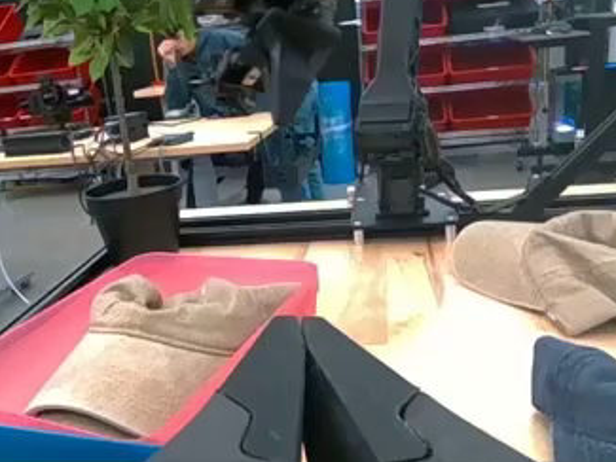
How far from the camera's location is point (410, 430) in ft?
0.220

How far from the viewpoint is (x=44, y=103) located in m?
2.866

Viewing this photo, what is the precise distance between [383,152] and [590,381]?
0.432m

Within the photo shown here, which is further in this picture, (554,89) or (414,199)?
(554,89)

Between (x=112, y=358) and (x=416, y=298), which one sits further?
(x=416, y=298)

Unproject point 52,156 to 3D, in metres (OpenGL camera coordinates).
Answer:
(-0.970, 0.284, -2.243)

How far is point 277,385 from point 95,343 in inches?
13.14

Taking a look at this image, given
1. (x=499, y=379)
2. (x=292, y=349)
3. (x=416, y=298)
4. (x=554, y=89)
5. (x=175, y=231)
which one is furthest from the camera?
(x=554, y=89)

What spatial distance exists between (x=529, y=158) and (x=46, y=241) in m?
2.836

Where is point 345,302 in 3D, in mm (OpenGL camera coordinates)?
(35, -70, -606)

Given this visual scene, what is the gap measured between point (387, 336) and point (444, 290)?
108 millimetres

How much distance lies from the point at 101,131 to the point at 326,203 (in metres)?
1.907

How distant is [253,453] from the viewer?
0.197 feet

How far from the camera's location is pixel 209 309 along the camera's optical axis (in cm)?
41.0

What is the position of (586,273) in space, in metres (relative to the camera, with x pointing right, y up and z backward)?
(0.232, -0.036, -0.538)

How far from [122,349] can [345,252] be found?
39.9 centimetres

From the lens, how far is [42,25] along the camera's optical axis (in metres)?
0.680

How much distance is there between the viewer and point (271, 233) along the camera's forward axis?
80.1 centimetres

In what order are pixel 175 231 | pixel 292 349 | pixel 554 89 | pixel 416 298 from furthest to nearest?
pixel 554 89
pixel 175 231
pixel 416 298
pixel 292 349

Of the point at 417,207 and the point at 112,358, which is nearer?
the point at 112,358

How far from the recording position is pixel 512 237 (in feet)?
1.938

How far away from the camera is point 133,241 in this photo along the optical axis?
72.0 centimetres

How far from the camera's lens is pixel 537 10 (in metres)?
3.750
